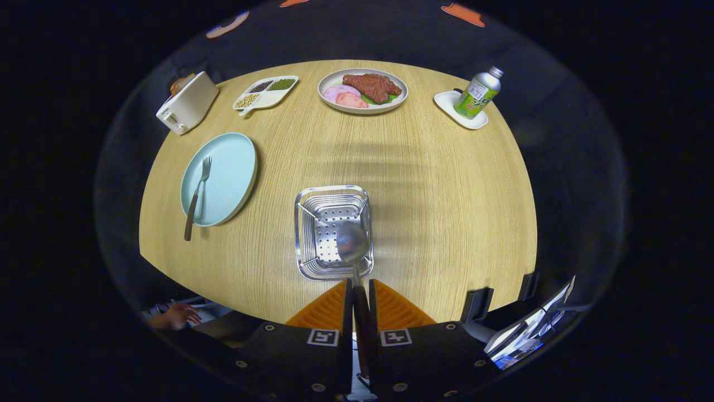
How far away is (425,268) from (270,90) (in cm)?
57.9

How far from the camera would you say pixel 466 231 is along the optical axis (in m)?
0.283

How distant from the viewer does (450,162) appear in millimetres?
311

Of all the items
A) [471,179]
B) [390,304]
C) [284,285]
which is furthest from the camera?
[471,179]

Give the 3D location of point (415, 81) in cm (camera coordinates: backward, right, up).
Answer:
(-36.9, 14.9, 40.1)

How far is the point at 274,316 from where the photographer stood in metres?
0.241

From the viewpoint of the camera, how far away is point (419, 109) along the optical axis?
33.8 cm

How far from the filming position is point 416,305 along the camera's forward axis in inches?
9.95

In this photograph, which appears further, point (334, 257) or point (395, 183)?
point (395, 183)

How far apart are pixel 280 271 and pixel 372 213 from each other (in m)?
0.186

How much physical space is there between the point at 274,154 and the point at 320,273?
10.03 inches

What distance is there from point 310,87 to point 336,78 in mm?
70

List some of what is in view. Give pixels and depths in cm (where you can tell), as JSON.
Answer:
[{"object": "spoon", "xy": [353, 243]}, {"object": "shiny wire cutlery holder", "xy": [313, 207]}, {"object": "fork", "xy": [197, 195]}, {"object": "light blue plate", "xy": [231, 167], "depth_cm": 28.3}]

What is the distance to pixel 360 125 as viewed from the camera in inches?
12.65

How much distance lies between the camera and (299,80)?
1.194ft

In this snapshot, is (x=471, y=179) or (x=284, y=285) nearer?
(x=284, y=285)

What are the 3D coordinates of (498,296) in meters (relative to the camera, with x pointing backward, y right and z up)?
(-0.254, 0.282, -0.208)

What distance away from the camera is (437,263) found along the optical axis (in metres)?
0.270
